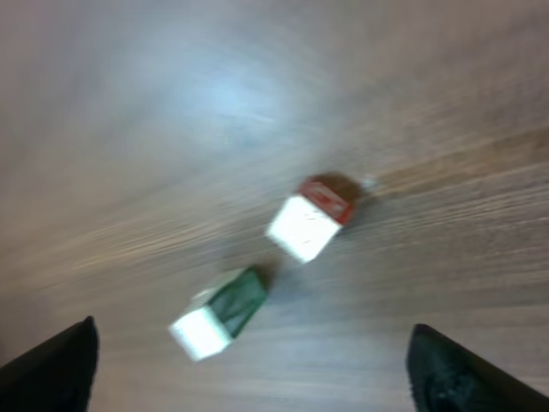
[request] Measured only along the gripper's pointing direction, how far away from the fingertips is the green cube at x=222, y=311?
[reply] I'd say 4.5 inches.
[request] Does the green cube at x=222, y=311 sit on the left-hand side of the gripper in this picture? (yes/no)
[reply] Yes
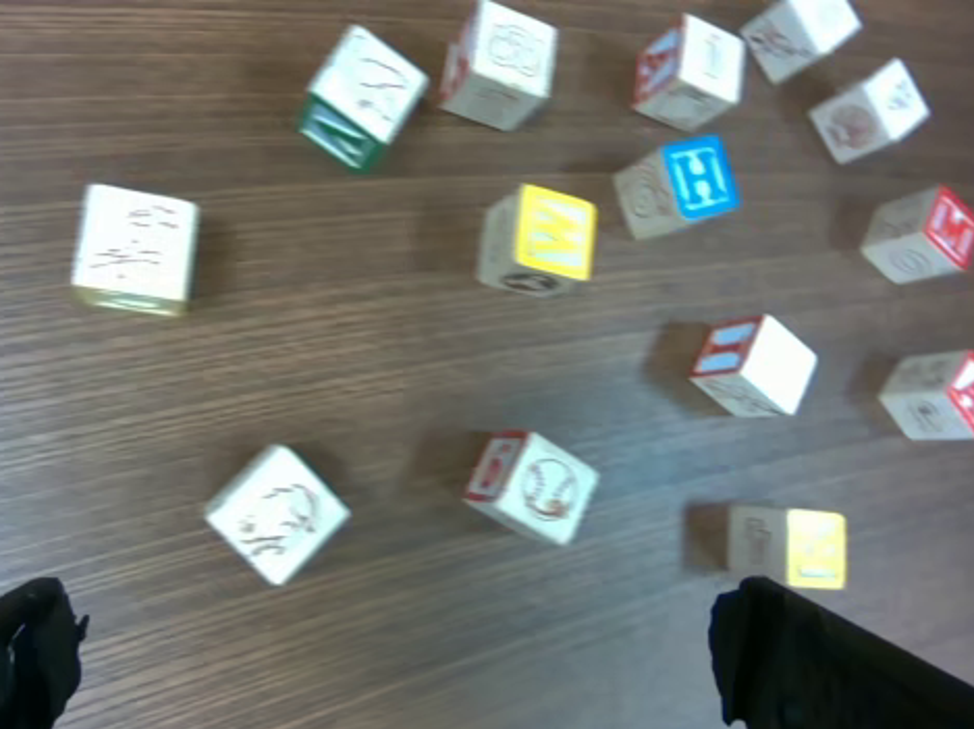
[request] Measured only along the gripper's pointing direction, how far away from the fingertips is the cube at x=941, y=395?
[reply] I'd say 7.6 inches.
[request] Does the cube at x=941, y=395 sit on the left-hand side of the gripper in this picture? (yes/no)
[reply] No
